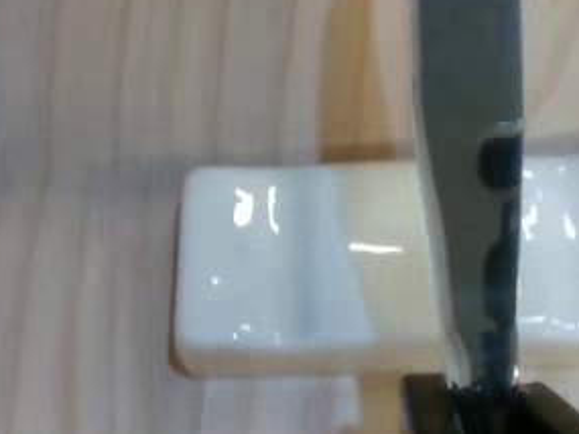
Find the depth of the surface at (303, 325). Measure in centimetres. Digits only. 24.5
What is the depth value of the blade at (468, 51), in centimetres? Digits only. 15.1
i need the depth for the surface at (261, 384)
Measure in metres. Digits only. 0.262
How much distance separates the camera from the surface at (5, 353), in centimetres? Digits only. 26.8
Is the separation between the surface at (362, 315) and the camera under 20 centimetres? no
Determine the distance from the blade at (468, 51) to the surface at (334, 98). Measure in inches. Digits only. 5.1
